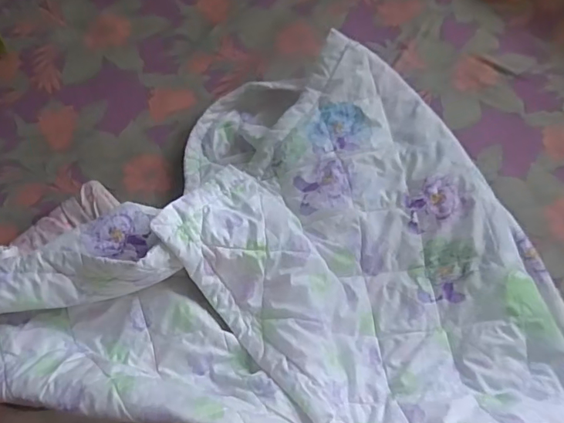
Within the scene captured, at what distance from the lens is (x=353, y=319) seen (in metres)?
0.741

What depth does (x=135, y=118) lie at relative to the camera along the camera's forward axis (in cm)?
91.7

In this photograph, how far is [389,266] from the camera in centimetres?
80.6

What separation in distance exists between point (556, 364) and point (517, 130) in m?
0.457

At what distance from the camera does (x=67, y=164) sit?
84.9cm

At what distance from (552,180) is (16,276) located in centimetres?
91.9

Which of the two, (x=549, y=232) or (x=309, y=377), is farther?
(x=549, y=232)

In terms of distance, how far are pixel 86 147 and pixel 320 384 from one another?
576 mm

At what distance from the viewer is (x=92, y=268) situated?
2.056 feet

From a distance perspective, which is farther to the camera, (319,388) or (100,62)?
(100,62)

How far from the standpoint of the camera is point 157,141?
2.968 ft

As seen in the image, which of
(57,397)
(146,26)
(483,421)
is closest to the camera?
(57,397)

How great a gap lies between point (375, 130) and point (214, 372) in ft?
1.570

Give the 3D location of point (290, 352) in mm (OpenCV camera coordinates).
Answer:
(9, 190, 656)

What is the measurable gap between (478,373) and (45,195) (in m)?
0.735

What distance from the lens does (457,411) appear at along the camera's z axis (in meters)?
0.646

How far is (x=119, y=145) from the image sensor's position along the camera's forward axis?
883 millimetres

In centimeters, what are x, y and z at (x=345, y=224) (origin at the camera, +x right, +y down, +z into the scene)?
(9.3, 2.4, 79.6)

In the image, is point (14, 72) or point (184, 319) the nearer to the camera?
point (184, 319)

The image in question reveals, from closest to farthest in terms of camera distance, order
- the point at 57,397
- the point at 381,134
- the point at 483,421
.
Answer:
the point at 57,397
the point at 483,421
the point at 381,134

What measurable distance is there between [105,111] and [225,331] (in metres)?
0.490

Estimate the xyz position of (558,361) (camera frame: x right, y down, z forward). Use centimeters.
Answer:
(36.8, 20.8, 71.9)

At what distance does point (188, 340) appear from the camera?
658mm
